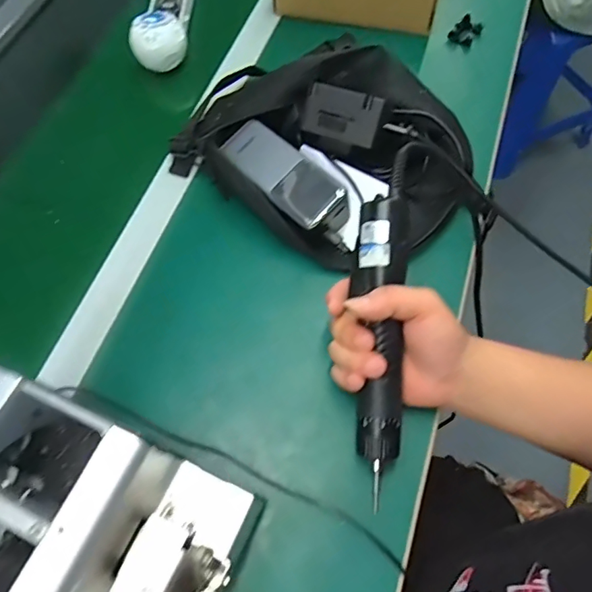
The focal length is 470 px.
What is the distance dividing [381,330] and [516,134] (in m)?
1.28

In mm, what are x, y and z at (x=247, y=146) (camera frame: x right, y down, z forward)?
(-47, -145, 455)

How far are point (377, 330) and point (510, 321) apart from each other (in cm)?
120.6

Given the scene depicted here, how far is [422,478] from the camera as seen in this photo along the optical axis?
1.215ft

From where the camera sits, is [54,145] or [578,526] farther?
[54,145]

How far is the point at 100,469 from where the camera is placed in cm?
24.5

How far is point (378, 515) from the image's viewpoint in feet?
1.18

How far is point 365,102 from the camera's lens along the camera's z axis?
1.402 ft

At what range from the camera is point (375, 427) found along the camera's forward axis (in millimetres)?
351

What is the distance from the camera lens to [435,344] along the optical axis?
0.35m

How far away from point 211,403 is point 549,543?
0.26 meters

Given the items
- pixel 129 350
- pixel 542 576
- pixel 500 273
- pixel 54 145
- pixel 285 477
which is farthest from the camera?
pixel 500 273

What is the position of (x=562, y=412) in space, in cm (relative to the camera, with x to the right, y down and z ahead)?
(19.9, 8.7, 35.1)

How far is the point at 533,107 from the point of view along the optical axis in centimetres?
129.9

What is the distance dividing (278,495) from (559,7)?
1191 millimetres

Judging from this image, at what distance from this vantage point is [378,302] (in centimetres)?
33.7

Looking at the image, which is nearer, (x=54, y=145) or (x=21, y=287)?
(x=21, y=287)

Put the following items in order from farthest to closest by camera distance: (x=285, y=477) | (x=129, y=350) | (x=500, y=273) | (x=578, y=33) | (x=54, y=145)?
1. (x=500, y=273)
2. (x=578, y=33)
3. (x=54, y=145)
4. (x=129, y=350)
5. (x=285, y=477)

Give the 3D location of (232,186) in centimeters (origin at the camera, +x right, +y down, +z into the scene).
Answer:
(-6.3, -11.0, 47.1)

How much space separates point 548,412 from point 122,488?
0.984 feet

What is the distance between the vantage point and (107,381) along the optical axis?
399 millimetres

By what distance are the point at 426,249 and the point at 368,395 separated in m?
0.19

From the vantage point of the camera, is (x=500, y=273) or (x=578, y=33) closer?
(x=578, y=33)
